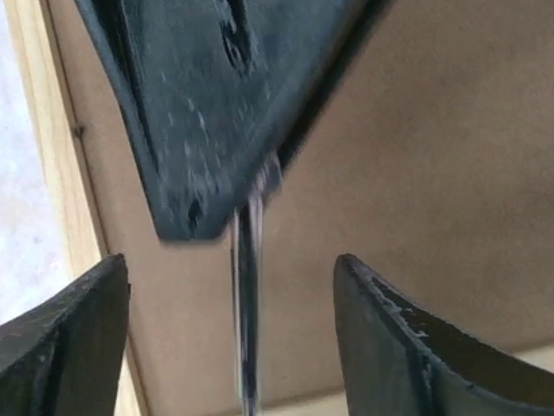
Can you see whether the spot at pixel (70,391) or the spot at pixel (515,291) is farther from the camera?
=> spot at pixel (515,291)
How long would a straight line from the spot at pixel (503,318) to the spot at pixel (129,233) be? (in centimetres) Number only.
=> 13.6
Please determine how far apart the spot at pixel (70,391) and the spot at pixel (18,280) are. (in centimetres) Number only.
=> 15.8
